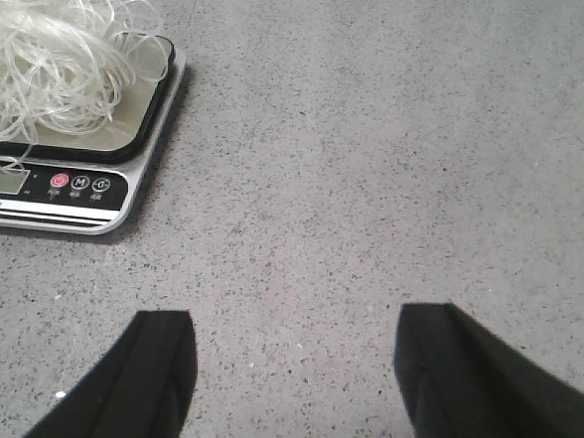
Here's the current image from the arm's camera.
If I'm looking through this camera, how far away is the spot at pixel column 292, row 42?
0.482 m
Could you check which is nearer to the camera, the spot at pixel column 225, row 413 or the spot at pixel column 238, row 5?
the spot at pixel column 225, row 413
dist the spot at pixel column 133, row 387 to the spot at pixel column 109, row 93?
0.323 m
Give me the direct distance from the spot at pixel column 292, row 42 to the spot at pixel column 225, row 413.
0.354 m
